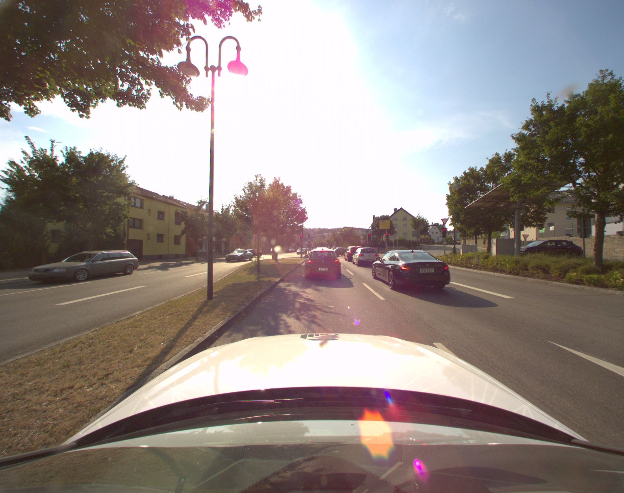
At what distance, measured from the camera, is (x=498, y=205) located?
16.1 m

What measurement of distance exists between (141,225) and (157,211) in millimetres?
3037

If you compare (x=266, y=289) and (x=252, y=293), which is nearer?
(x=252, y=293)

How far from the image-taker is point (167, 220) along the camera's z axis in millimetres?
29926

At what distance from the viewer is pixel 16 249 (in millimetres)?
18382

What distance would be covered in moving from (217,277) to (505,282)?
12945mm

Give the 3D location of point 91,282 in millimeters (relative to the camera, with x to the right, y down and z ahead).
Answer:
(-10512, 1729, 10903)

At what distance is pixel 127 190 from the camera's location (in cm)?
1592

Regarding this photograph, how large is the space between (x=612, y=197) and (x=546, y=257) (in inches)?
175

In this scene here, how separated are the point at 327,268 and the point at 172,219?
28.3 m

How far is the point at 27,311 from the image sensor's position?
579cm

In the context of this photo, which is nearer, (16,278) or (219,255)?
(16,278)

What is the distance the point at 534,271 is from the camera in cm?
1015

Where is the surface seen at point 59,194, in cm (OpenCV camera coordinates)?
(-1469, -284, 1335)

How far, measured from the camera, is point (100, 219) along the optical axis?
1590 cm

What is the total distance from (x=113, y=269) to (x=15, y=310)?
26.1 ft

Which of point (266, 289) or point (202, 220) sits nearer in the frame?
point (266, 289)

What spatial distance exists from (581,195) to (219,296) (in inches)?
544

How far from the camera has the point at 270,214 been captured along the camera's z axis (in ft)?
40.0

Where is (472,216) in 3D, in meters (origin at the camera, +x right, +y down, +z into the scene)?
(12.02, -2.17, 17.93)

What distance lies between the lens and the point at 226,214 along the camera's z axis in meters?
38.3

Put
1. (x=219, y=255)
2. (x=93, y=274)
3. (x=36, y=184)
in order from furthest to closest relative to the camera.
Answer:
(x=219, y=255), (x=36, y=184), (x=93, y=274)

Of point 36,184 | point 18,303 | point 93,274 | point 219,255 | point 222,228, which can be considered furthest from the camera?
point 219,255
